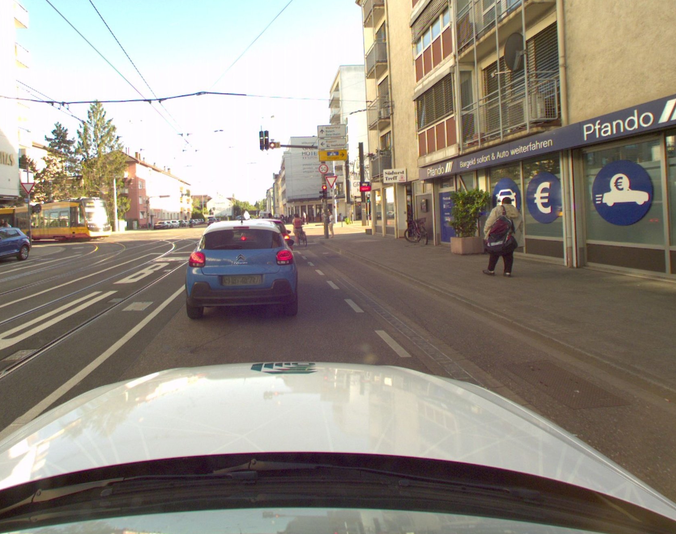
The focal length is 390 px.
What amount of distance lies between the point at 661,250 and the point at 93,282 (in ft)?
37.9

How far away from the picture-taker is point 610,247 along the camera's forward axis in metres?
8.43

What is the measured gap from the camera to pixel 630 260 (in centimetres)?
807

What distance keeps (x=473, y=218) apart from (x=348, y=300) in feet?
20.6

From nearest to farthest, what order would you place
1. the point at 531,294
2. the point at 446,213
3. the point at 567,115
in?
the point at 531,294
the point at 567,115
the point at 446,213

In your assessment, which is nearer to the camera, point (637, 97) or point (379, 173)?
point (637, 97)

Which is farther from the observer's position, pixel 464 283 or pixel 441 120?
pixel 441 120

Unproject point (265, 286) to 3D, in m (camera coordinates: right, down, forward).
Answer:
(-1.08, 0.27, 5.64)

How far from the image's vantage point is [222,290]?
5.49 metres

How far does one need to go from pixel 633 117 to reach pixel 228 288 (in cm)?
701

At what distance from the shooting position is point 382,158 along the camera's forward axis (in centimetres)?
1919

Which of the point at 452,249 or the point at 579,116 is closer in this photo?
the point at 579,116

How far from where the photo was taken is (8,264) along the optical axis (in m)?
14.3

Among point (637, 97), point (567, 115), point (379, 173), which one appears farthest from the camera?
point (379, 173)

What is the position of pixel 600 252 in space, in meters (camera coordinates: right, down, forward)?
(5.03, -0.35, 8.65)

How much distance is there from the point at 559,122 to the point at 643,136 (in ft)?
6.02

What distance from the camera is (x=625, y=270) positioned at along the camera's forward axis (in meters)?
8.16

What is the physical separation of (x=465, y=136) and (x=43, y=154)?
7338 cm

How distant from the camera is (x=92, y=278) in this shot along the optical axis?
384 inches

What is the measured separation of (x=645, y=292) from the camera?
6.67m

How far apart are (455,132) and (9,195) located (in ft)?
79.5

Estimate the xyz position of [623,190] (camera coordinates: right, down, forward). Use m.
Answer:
(5.12, -1.45, 7.98)

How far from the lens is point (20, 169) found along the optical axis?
67.4ft
